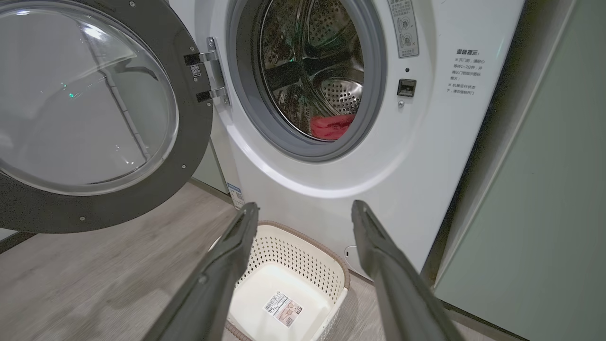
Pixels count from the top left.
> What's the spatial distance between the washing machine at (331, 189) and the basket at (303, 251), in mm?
181 millimeters
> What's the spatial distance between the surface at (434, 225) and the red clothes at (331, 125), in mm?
349 millimeters
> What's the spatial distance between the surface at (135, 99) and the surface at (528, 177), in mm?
616 millimeters
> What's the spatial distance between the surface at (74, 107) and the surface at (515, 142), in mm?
634 millimeters
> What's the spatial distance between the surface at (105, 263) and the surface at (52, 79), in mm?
640 millimeters
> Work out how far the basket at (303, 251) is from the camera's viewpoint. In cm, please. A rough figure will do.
56 centimeters
